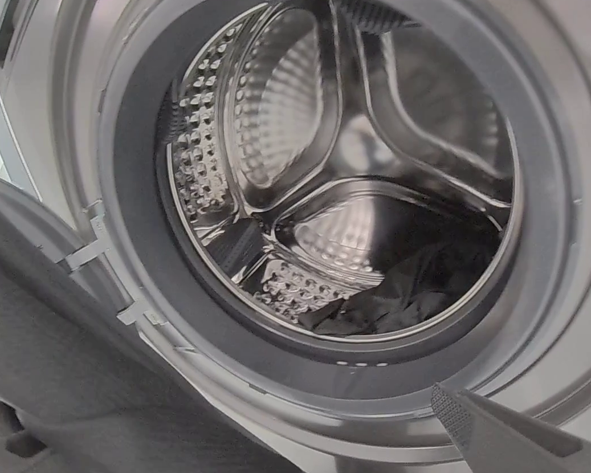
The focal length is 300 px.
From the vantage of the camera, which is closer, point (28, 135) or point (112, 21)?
point (112, 21)

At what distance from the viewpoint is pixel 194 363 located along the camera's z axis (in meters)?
0.309

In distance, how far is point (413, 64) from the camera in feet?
1.085

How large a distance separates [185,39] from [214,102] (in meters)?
0.315

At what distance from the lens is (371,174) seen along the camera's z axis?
1.342ft

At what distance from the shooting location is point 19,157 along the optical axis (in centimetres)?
26.7

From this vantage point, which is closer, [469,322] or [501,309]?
[501,309]

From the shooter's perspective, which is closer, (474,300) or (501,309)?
(501,309)

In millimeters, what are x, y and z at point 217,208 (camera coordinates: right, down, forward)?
(-136, -49, 506)

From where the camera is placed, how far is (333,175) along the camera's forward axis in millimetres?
433

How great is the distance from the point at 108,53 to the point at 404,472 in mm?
426

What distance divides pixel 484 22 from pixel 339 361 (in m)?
0.280

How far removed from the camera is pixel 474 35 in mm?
83

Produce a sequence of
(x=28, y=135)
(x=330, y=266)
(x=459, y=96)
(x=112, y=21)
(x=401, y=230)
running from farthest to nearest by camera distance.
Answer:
(x=330, y=266)
(x=401, y=230)
(x=459, y=96)
(x=28, y=135)
(x=112, y=21)

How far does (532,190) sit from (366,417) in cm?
19.9

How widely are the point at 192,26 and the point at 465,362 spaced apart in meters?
0.258

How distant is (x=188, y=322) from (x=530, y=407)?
0.283 meters

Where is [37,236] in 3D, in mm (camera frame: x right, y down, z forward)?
(-233, 0, 212)

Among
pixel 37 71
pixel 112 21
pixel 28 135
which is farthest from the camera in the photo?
pixel 28 135

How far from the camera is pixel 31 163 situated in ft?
0.863

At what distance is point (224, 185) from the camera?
51.5 cm

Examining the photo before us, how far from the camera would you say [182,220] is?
0.305 m

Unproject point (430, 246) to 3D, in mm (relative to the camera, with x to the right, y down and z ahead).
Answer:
(186, 14, 386)
